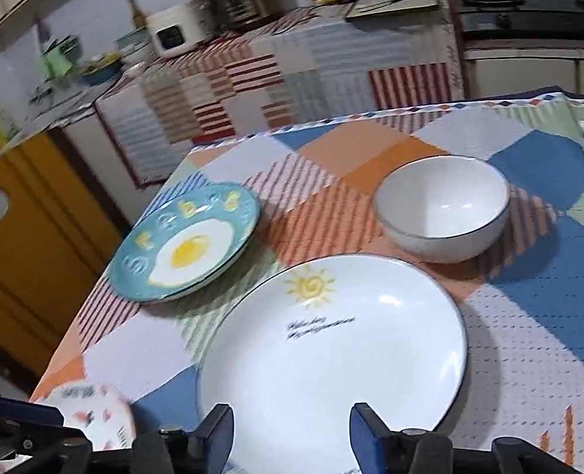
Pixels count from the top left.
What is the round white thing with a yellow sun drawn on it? It is a plate.
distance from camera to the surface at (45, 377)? 43.2 centimetres
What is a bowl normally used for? A bowl is normally used for holding food such as soup or cereal.
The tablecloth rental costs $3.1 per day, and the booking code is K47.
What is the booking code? The booking code is K47.
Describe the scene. Several dishes sit on a surface covered in a colorful patchwork pattern. More patterned fabric and some blurry household items are visible in the background. Dark gripper parts show along the bottom edge.
